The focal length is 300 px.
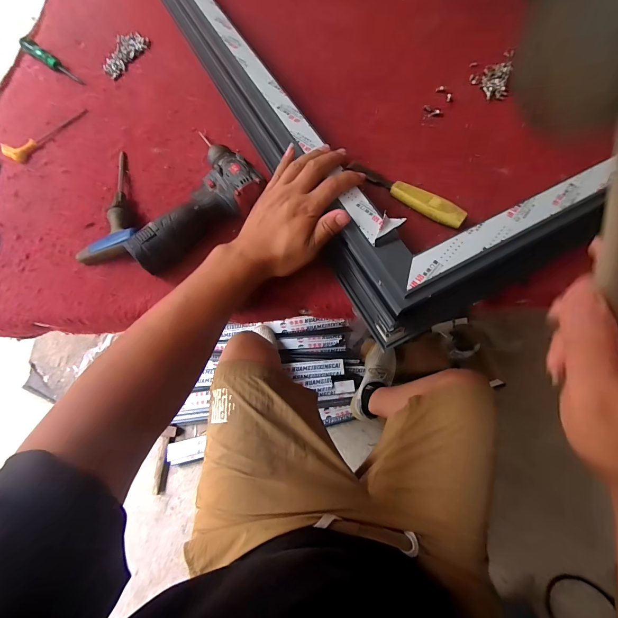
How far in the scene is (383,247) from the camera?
35.1cm

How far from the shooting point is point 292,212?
1.199ft

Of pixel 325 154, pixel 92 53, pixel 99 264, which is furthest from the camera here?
pixel 92 53

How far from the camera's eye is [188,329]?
327mm

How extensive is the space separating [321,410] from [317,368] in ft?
0.51

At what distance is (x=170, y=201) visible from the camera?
18.67 inches

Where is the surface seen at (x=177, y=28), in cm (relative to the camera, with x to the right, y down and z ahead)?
(-27.5, -58.7, 63.8)

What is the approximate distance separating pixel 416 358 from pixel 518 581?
2.415 ft

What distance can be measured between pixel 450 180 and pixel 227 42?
1.447 ft

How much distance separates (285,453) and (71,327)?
1.229 feet

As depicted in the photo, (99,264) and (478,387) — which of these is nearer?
(99,264)

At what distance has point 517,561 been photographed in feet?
3.18

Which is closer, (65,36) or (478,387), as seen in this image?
(478,387)

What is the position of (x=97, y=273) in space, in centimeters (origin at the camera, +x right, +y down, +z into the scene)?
(-29.5, -5.0, 42.6)

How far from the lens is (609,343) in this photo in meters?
0.18

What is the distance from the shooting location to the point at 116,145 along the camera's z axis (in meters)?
0.53

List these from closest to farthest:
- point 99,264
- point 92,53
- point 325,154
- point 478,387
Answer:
point 325,154
point 99,264
point 478,387
point 92,53

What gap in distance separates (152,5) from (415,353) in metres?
1.25

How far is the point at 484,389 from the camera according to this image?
558 mm

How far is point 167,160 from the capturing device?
0.50 meters

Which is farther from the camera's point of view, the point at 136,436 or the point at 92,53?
the point at 92,53

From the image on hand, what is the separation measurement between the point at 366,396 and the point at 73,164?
899mm

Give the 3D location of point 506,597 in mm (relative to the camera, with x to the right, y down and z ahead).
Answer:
(611, 893, 943)
